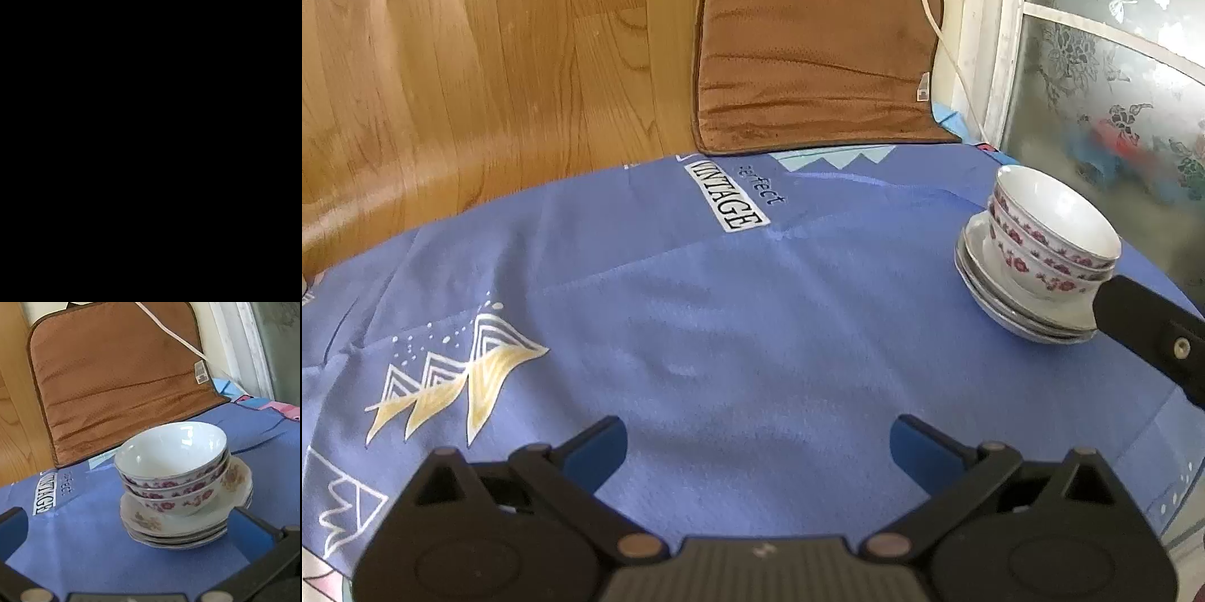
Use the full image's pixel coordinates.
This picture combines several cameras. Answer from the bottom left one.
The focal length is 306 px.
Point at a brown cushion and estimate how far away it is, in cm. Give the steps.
Pixel: (123, 375)
Opposite edges: (38, 398), (178, 342)
Span in pixels = sqrt((178 - 38)^2 + (398 - 342)^2) = 151 px
Physical span: about 31.9 cm
Distance from the camera = focal length * physical span / span in pixels = 306 * 31.9 / 151 = 64.6 cm
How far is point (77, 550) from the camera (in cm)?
26.8
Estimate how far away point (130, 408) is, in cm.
62.8
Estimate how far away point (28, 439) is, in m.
0.618
